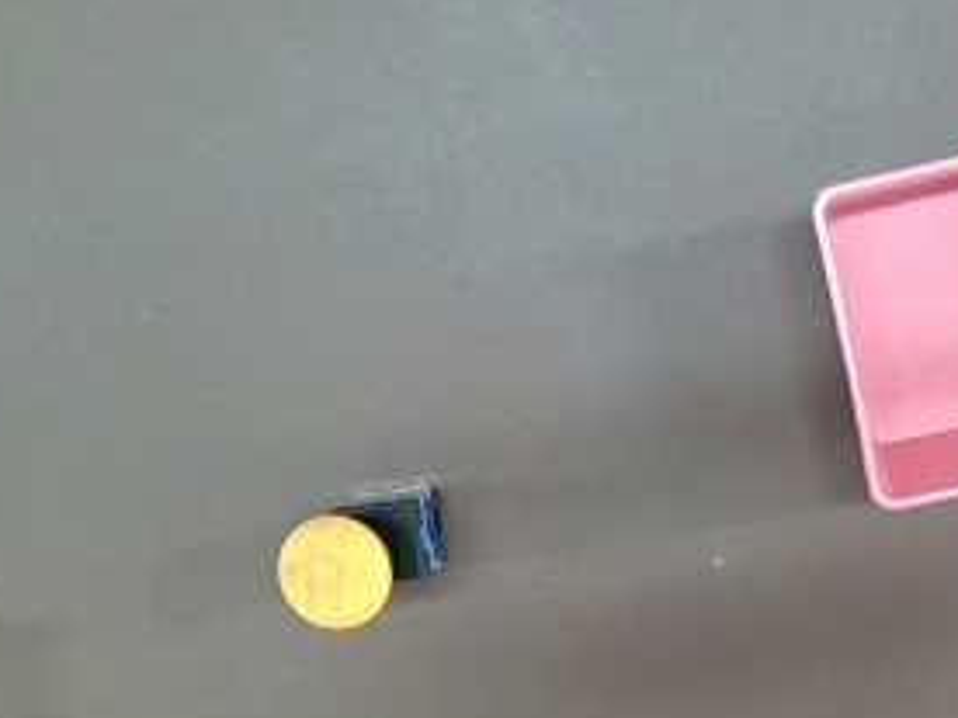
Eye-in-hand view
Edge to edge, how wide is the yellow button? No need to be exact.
4 centimeters
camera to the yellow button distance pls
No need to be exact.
45 centimeters
